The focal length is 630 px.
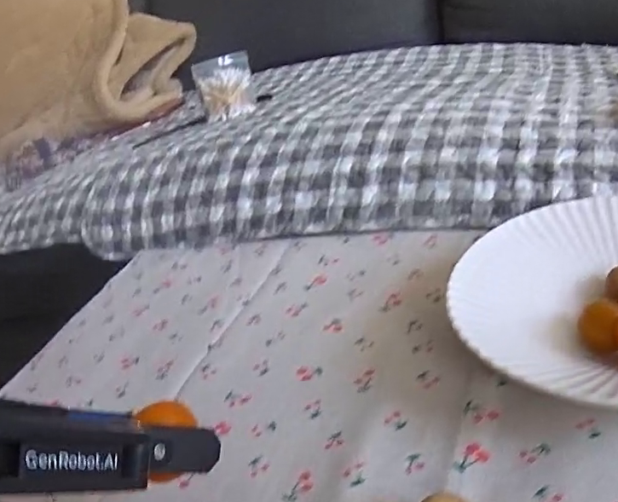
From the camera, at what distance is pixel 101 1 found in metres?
1.161

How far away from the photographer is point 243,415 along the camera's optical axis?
1.205 ft

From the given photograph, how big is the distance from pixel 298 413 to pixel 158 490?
3.58 inches

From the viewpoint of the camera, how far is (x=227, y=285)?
52.1cm

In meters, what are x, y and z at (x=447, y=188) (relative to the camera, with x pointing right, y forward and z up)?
(0.107, 0.496, 0.051)

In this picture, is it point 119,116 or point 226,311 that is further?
point 119,116

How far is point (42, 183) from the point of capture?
86.2cm

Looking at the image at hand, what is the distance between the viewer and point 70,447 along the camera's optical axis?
162 mm

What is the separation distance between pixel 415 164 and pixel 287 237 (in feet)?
0.419

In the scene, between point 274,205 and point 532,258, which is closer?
point 532,258

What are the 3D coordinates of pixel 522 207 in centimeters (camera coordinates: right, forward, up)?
(15.8, 46.1, 3.6)

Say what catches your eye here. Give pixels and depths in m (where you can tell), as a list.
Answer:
- orange tomato (164, 417)
- plate (534, 276): 0.370 m

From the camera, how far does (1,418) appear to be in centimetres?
14.9

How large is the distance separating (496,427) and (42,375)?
0.363m

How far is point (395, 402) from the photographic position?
33.4cm

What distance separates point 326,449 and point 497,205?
9.72 inches

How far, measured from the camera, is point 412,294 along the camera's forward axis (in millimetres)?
427

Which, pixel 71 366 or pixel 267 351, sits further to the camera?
pixel 71 366
